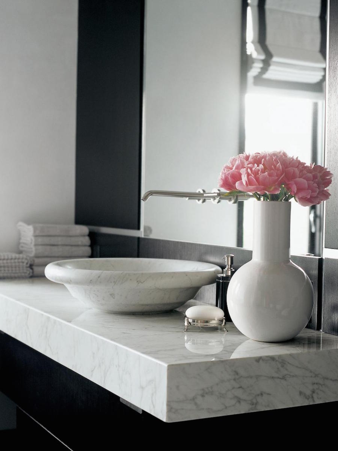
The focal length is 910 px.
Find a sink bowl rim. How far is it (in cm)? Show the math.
Position in the image: (117, 276)
Edge pixels: (46, 273), (219, 273)
Size in pixels = 219 - 46 = 173 px
Real size ≈ 45.2 cm
Depth = focal length * real size / size in pixels = 910 * 45.2 / 173 = 237.8 cm
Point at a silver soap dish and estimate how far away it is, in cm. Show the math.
Position in the image: (206, 317)
Edge pixels: (184, 316), (225, 318)
Size in pixels = sqrt((225 - 184)^2 + (318 - 316)^2) = 41 px
Real size ≈ 10.0 cm
Depth = focal length * real size / size in pixels = 910 * 10.0 / 41 = 222.0 cm
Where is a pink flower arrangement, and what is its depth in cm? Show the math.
Position in the image: (276, 177)
Edge pixels: (222, 170), (328, 185)
Size in pixels = sqrt((328 - 222)^2 + (185 - 170)^2) = 107 px
Real size ≈ 24.6 cm
Depth = focal length * real size / size in pixels = 910 * 24.6 / 107 = 209.2 cm
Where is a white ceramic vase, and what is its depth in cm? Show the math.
Position in the image: (270, 280)
Edge pixels: (270, 340), (271, 202)
Size in pixels = sqrt((271 - 270)^2 + (340 - 202)^2) = 138 px
Real size ≈ 31.9 cm
Depth = focal length * real size / size in pixels = 910 * 31.9 / 138 = 210.4 cm
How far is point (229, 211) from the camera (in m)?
2.659
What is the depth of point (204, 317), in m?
2.241
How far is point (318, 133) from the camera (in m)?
2.324
